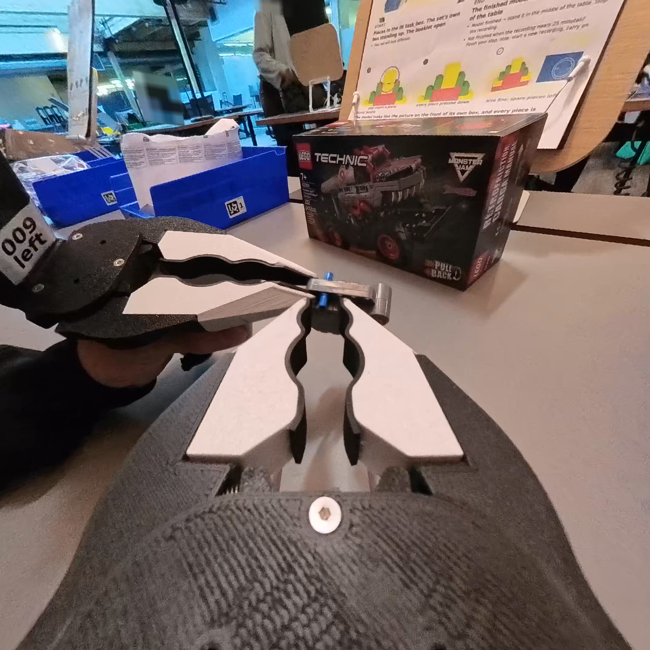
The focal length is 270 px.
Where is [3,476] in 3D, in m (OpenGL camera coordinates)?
(-0.219, -0.103, -0.186)

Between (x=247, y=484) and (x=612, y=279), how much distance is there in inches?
15.34

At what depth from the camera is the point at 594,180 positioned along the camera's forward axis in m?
2.163

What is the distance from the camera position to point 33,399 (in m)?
0.184

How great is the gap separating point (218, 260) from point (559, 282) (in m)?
0.332

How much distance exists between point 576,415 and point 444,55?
1.394 feet

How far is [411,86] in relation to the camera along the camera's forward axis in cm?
36.7

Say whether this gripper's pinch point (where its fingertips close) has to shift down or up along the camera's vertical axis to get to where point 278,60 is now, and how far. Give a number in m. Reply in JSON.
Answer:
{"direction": "up", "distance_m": 1.786}

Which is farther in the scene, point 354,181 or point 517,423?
point 354,181

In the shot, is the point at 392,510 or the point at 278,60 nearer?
the point at 392,510

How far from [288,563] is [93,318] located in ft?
0.519

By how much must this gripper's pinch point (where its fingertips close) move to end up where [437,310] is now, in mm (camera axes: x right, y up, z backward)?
(114, 1, -124)

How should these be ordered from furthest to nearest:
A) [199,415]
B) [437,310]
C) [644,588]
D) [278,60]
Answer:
[278,60] → [437,310] → [644,588] → [199,415]

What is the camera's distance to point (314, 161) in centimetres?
35.3

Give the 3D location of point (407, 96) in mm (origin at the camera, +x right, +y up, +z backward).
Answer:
(113, 311, -371)

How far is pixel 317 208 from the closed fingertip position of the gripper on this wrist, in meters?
0.290

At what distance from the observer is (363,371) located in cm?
8.7

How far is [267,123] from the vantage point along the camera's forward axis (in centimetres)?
197.6

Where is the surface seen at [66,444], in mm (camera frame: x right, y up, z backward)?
(-192, -89, -203)

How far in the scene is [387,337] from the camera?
10.2cm

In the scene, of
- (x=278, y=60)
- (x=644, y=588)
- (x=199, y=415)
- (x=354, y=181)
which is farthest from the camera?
(x=278, y=60)

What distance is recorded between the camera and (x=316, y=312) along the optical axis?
15.9cm

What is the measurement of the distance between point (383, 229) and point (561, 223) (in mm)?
267

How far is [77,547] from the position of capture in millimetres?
159

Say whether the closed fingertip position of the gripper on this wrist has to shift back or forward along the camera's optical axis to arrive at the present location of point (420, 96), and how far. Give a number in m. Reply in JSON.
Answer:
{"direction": "forward", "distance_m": 0.209}

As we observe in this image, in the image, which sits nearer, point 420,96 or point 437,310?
point 437,310

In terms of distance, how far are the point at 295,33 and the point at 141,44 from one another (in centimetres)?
484.2
